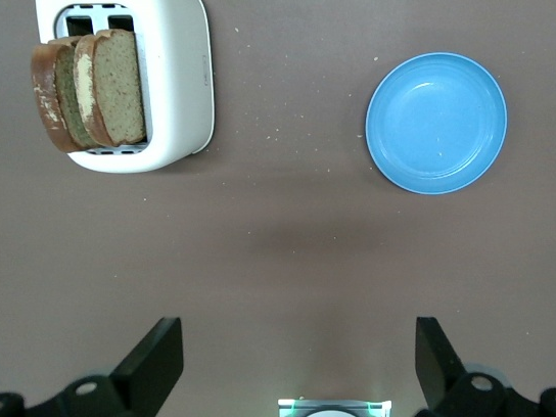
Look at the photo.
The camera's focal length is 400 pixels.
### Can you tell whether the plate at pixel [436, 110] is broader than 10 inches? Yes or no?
no

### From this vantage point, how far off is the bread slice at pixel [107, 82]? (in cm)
about 35.5 centimetres

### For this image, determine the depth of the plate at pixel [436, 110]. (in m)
about 0.563 metres

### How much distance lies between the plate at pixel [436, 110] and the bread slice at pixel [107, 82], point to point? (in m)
about 0.411 metres

